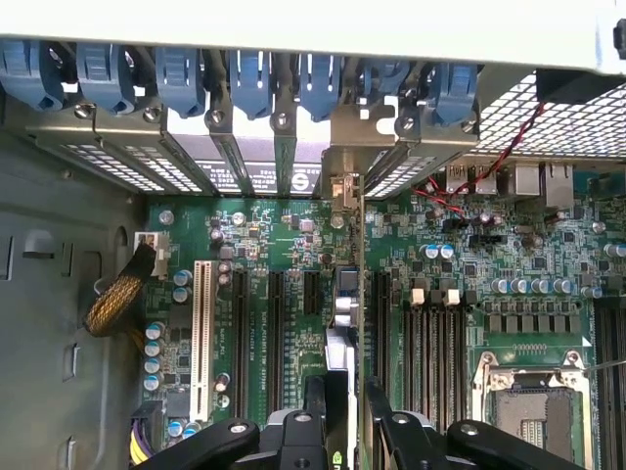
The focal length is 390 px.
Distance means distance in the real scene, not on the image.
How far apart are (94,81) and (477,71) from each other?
11.0 cm

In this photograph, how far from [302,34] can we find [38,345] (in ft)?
0.453

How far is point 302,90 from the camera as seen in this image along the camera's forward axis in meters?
0.111

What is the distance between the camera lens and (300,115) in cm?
12.1

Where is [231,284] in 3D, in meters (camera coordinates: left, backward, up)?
(0.047, -0.224, -0.026)

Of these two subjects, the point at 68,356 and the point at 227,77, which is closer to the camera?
the point at 227,77

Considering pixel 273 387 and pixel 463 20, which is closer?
pixel 463 20

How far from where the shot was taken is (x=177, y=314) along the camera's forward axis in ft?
0.717

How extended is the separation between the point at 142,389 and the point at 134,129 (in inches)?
6.18

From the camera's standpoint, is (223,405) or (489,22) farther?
(223,405)

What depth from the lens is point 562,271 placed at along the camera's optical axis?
242 mm

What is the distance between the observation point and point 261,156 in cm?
14.9

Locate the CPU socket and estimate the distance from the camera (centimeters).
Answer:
(527, 397), 23.2 centimeters

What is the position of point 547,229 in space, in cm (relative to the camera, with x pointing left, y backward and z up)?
(-15.0, -24.4, 0.6)

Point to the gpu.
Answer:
(347, 300)

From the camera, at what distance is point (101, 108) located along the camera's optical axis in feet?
0.377

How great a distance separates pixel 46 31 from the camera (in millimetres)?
76

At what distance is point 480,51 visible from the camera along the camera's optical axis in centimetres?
8.4

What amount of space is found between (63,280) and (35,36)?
0.339 feet
